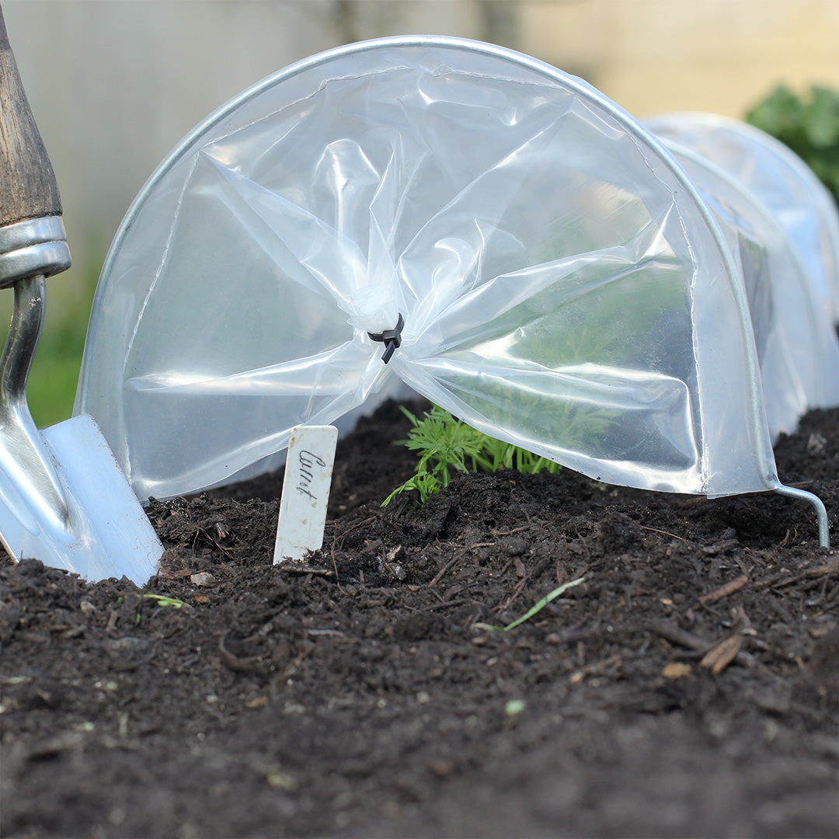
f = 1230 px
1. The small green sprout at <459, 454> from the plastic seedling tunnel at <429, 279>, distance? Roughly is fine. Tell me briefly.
Estimated: 6 inches.
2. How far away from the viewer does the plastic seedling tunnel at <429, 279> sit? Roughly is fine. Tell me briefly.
Close to 29 inches.
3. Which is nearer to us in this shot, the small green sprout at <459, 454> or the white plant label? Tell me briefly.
It's the white plant label.
